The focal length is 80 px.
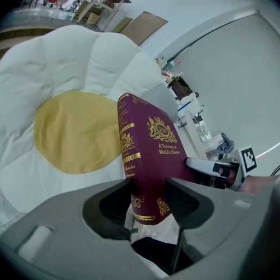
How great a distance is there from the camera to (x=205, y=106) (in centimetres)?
81.7

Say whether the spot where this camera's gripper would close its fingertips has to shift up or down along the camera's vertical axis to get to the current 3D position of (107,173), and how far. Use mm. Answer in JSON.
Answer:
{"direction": "down", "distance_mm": 57}

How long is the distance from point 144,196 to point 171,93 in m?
0.573

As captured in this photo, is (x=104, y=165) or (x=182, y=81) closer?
(x=104, y=165)

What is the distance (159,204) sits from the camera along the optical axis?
10.2cm

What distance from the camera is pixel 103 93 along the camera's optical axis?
399 millimetres

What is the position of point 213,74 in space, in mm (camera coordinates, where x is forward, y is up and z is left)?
(611, 833, -872)

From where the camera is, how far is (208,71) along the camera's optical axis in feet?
2.102

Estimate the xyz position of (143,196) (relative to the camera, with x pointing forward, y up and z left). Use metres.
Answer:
(0.101, -0.078, -0.002)

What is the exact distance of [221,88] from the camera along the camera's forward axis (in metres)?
0.610

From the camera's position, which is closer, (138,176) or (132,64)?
(138,176)

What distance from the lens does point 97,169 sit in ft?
0.808

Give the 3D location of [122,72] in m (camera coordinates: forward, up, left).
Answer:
(0.377, 0.366, 0.105)

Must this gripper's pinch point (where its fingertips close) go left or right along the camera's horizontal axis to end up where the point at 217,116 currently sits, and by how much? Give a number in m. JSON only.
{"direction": "right", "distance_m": 0.936}

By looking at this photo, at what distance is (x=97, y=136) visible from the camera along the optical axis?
275 millimetres

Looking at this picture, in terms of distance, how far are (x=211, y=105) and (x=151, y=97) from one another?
89.9cm

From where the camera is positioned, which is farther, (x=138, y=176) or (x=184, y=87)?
(x=184, y=87)

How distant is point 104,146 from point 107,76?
0.361 metres

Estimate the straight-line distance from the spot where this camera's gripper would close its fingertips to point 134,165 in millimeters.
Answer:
36

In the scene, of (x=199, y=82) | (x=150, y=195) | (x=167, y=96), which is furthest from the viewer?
(x=199, y=82)

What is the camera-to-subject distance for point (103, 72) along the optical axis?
334 mm

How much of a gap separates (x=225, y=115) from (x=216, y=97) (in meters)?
0.255

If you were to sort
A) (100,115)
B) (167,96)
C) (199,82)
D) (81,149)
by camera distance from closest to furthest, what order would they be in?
(81,149)
(100,115)
(167,96)
(199,82)

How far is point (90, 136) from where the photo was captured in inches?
10.24

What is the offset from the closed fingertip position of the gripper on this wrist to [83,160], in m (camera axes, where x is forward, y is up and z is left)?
(0.118, -0.009, 0.195)

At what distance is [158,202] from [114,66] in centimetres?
55.3

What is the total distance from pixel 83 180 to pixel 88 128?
0.169m
